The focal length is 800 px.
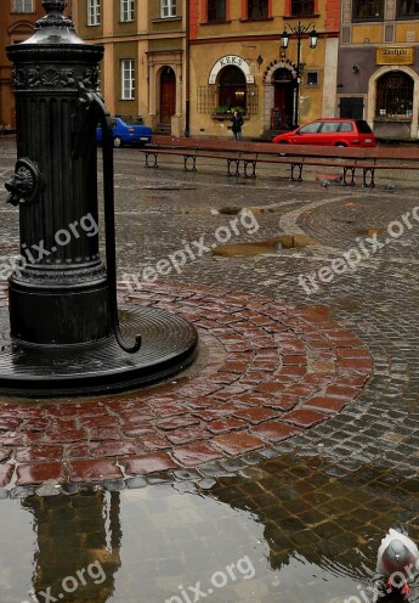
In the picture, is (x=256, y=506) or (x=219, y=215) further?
(x=219, y=215)

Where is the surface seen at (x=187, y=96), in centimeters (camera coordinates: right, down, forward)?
(-102, -953, 3697)

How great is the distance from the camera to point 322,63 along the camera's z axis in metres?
32.4

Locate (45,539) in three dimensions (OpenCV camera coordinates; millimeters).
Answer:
(-714, 1035, 3485)

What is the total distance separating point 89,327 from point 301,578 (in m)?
2.88

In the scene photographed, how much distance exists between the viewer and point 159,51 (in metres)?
37.5

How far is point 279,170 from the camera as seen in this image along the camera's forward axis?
23783mm

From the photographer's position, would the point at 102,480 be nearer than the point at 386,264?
Yes

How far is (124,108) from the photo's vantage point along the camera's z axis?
39.8 m

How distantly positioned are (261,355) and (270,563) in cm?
268

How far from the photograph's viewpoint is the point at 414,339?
6448mm

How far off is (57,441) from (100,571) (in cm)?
125

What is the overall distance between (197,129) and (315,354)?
1261 inches

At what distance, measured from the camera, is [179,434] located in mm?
4545

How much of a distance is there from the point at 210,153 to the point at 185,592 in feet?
69.1

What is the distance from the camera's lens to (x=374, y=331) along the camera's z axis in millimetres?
6658

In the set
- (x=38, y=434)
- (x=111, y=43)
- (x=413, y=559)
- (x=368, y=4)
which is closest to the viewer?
(x=413, y=559)

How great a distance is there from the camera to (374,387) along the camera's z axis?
5.35 m

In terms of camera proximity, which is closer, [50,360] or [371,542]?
[371,542]

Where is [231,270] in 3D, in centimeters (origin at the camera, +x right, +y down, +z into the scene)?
(25, -35, 905)

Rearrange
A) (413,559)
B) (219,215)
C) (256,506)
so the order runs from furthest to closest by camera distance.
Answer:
(219,215) → (256,506) → (413,559)

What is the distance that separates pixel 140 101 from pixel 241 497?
36649mm

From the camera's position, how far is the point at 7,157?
27269mm
